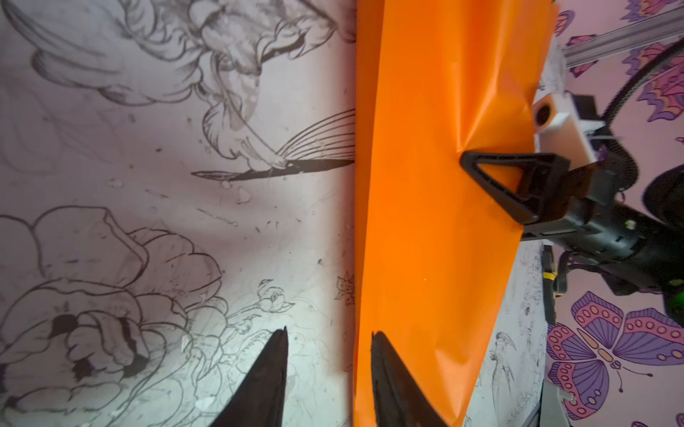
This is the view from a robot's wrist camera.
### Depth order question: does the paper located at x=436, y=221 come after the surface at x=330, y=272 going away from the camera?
yes

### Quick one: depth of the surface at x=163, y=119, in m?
0.10

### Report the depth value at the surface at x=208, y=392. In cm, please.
11

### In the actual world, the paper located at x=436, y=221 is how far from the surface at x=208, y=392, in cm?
19

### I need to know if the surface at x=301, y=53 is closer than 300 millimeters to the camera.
yes

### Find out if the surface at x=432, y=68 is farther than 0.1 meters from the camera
yes

